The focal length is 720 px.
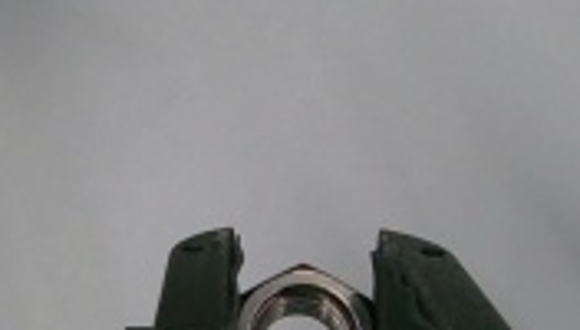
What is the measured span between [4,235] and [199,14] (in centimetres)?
8.9

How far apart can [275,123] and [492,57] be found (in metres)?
0.063

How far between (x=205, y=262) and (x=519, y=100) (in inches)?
5.22

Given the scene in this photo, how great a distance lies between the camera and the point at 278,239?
0.181 m

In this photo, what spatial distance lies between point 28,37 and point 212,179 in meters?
0.083

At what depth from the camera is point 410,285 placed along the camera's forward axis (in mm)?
86

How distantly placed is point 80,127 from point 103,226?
0.034 meters

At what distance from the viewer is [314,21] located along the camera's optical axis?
8.63 inches

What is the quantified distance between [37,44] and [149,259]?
0.086 meters

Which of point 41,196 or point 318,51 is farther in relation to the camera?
point 318,51

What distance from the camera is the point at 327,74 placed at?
20.8 centimetres

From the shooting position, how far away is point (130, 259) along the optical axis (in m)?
0.180

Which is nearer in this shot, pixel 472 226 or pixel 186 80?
pixel 472 226

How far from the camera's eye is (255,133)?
19.9 cm

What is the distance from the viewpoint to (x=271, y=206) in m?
0.186

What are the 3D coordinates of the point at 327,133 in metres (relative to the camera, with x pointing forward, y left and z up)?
(0.197, -0.010, 0.008)

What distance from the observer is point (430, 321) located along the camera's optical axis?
0.255 feet

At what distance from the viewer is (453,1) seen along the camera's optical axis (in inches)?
8.63

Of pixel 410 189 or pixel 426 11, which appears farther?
pixel 426 11

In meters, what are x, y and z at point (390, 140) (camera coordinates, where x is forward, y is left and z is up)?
(0.195, -0.026, 0.006)

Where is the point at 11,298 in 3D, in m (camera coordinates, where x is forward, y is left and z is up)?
(0.176, 0.071, -0.034)
